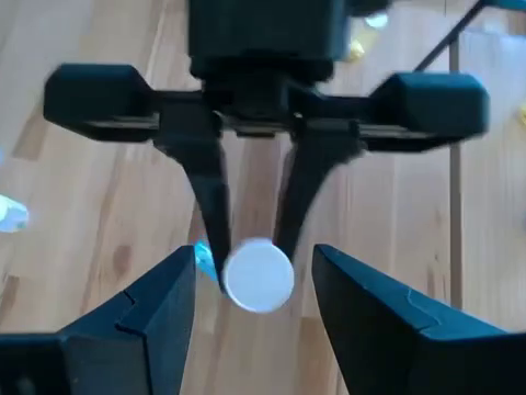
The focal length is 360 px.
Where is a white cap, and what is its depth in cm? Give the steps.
Pixel: (259, 272)
Endpoints: (234, 302), (283, 253)
Size in the image = √((283 − 234)² + (302 − 253)²) = 69 px
Real size ≈ 2.6 cm
Distance = focal length × real size / size in the image = 360 × 2.6 / 69 = 13.6 cm
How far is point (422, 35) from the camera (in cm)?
45.5
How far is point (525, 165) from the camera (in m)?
0.261
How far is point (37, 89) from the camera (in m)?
0.414
